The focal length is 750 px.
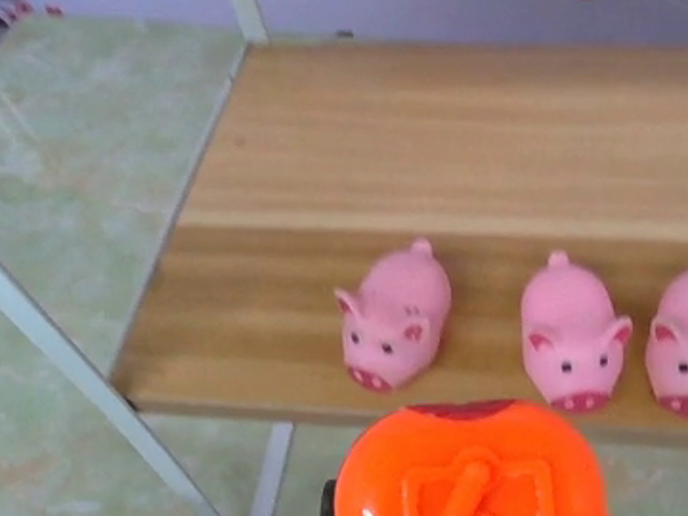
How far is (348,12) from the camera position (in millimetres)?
642

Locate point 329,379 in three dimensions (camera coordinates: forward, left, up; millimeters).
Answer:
(252, 5, -41)

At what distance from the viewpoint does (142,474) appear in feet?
1.394

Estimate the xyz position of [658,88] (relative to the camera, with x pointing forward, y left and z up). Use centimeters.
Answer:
(31.4, -13.6, 7.4)

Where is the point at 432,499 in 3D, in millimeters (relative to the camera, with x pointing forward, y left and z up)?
(60, -7, -20)

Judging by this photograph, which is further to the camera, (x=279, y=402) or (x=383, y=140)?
(x=383, y=140)

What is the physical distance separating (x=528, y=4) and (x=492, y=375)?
42.1 cm

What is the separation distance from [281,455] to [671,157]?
0.256m

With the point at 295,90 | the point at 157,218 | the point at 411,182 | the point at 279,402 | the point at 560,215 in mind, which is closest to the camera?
the point at 279,402

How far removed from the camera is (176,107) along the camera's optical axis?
0.631 meters

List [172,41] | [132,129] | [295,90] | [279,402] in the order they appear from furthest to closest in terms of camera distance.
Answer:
[172,41] > [132,129] > [295,90] > [279,402]

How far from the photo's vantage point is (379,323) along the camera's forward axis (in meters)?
0.232

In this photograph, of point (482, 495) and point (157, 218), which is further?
point (157, 218)

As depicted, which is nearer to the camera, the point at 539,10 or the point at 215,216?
the point at 215,216

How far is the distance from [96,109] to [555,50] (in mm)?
425

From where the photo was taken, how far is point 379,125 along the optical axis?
330 mm

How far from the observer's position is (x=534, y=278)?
0.778 ft

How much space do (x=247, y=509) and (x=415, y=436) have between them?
1.185 feet

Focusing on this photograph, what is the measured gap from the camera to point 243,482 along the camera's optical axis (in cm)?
41.0

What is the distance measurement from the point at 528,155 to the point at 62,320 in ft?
1.117

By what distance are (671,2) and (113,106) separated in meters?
0.442

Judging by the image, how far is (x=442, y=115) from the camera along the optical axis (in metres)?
0.327

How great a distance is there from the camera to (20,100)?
674 mm
